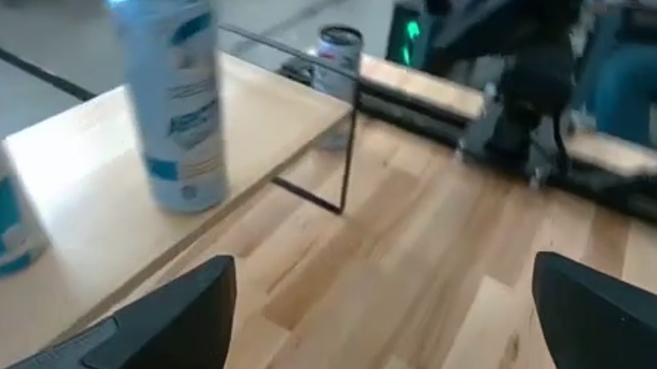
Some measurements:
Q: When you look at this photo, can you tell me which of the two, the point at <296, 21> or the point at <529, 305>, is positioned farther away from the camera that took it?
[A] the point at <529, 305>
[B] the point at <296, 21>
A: [B] the point at <296, 21>
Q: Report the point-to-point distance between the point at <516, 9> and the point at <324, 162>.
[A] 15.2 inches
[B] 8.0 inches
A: [A] 15.2 inches
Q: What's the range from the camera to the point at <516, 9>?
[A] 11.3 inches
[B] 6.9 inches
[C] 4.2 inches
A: [A] 11.3 inches
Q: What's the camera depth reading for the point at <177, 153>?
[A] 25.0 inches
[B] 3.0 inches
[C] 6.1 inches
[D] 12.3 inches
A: [D] 12.3 inches
